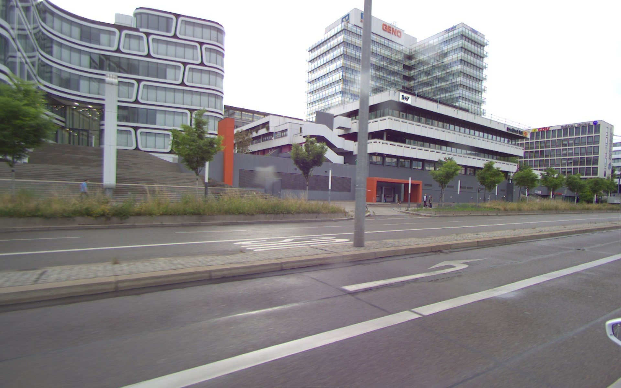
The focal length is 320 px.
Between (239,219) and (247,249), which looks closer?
(247,249)

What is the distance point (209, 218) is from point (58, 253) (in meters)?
10.2

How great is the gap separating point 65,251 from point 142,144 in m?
47.8

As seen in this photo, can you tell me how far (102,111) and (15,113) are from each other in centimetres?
1104

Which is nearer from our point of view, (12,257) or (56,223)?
(12,257)

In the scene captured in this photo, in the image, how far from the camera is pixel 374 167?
53667 mm

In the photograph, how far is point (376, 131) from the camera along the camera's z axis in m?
56.7

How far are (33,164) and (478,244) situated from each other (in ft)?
111

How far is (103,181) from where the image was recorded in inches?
964

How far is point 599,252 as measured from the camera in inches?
359

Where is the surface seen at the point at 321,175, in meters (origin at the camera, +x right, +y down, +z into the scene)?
(1.29, -2.99, 47.73)

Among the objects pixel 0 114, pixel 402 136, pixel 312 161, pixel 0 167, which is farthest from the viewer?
pixel 402 136

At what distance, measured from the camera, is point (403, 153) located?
5558 cm

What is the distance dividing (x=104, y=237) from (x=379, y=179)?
4818cm

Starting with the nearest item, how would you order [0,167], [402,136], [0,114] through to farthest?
[0,114]
[0,167]
[402,136]

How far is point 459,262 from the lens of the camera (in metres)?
7.24

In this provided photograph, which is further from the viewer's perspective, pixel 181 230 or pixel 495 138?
pixel 495 138

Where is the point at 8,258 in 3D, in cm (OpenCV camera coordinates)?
(-645, 127, 674)

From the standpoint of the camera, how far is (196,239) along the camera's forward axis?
994 centimetres

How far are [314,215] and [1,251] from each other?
15784mm

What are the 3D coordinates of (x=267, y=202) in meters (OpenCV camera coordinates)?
(-2.85, 0.41, 20.15)

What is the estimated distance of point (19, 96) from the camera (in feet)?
45.6

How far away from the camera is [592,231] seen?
1465 centimetres
